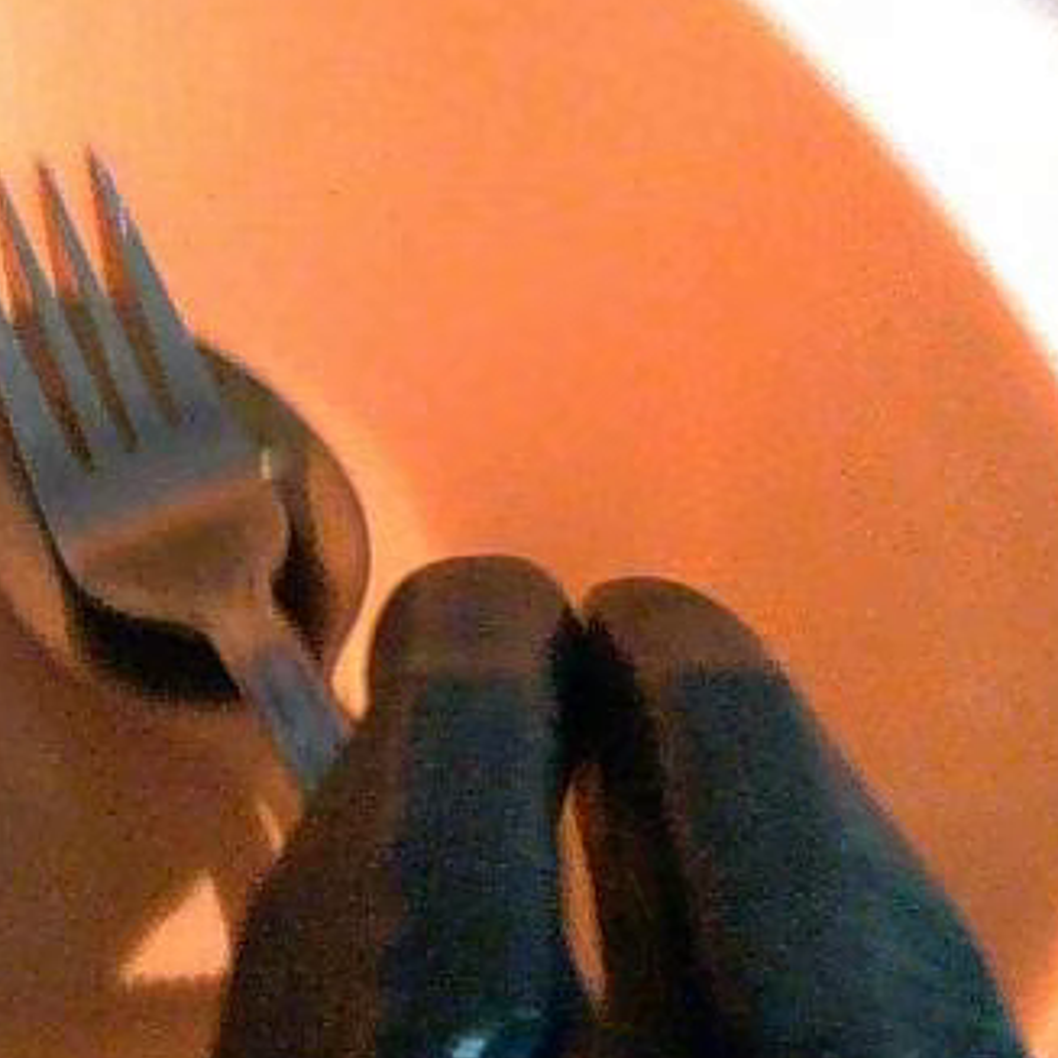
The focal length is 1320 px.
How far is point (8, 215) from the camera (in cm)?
15.8
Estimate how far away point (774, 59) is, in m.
0.153
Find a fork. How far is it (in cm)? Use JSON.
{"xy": [163, 519], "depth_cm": 14.6}
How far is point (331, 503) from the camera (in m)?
0.157
